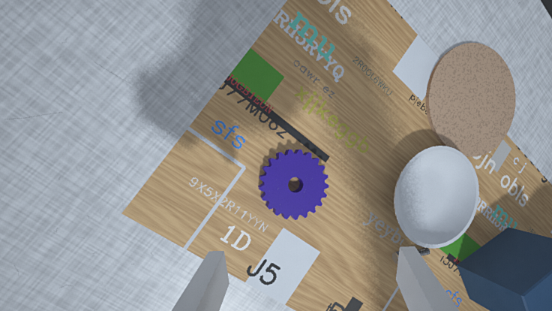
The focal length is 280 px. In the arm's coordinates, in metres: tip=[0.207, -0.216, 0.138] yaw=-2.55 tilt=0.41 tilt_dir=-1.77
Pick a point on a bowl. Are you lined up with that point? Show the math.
Bowl: at (436, 197)
Spot straight below the gripper: (276, 220)
Offset right in the image ≈ 0.137 m
Offset up in the image ≈ 0.009 m
Image right, in the arm's axes = (cos(yaw), sin(yaw)) = (cos(-2.55), sin(-2.55)) = (-0.830, -0.558)
Image up, in the arm's axes = (-sin(yaw), cos(yaw)) = (0.558, -0.830)
Move = offset right * image right + offset up * image up = 0.137 * (-0.830, -0.558) + 0.009 * (0.558, -0.830) = (-0.109, -0.084) m
Target = tip + move = (0.207, -0.216) + (-0.109, -0.084) = (0.098, -0.300) m
Length of the move = sqrt((-0.109)^2 + (-0.084)^2) = 0.138 m
Lined up (within 0.02 m)? 0.138 >= 0.02, so no
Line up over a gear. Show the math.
Gear: at (306, 187)
Spot straight below the gripper: (276, 220)
Offset right in the image ≈ 0.020 m
Offset up in the image ≈ 0.025 m
Image right, in the arm's axes = (cos(yaw), sin(yaw)) = (cos(-2.55), sin(-2.55)) = (-0.830, -0.558)
Image up, in the arm's axes = (-sin(yaw), cos(yaw)) = (0.558, -0.830)
Move = offset right * image right + offset up * image up = 0.020 * (-0.830, -0.558) + 0.025 * (0.558, -0.830) = (-0.003, -0.032) m
Target = tip + move = (0.207, -0.216) + (-0.003, -0.032) = (0.204, -0.248) m
Length of the move = sqrt((-0.003)^2 + (-0.032)^2) = 0.032 m
Lined up already (within 0.02 m)? 0.032 >= 0.02, so no
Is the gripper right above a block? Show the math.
Block: at (526, 278)
Spot straight below the gripper: (276, 220)
Offset right in the image ≈ 0.178 m
Offset up in the image ≈ -0.049 m
Image right, in the arm's axes = (cos(yaw), sin(yaw)) = (cos(-2.55), sin(-2.55)) = (-0.830, -0.558)
Image up, in the arm's axes = (-sin(yaw), cos(yaw)) = (0.558, -0.830)
Move = offset right * image right + offset up * image up = 0.178 * (-0.830, -0.558) + (-0.049) * (0.558, -0.830) = (-0.175, -0.059) m
Target = tip + move = (0.207, -0.216) + (-0.175, -0.059) = (0.032, -0.275) m
Length of the move = sqrt((-0.175)^2 + (-0.059)^2) = 0.185 m
Lined up (within 0.02 m)? 0.185 >= 0.02, so no
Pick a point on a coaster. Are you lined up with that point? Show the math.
Coaster: at (470, 99)
Spot straight below the gripper: (276, 220)
Offset right in the image ≈ 0.170 m
Offset up in the image ≈ 0.092 m
Image right, in the arm's axes = (cos(yaw), sin(yaw)) = (cos(-2.55), sin(-2.55)) = (-0.830, -0.558)
Image up, in the arm's axes = (-sin(yaw), cos(yaw)) = (0.558, -0.830)
Move = offset right * image right + offset up * image up = 0.170 * (-0.830, -0.558) + 0.092 * (0.558, -0.830) = (-0.090, -0.171) m
Target = tip + move = (0.207, -0.216) + (-0.090, -0.171) = (0.117, -0.387) m
Length of the move = sqrt((-0.090)^2 + (-0.171)^2) = 0.193 m
Lined up (within 0.02 m)? 0.193 >= 0.02, so no
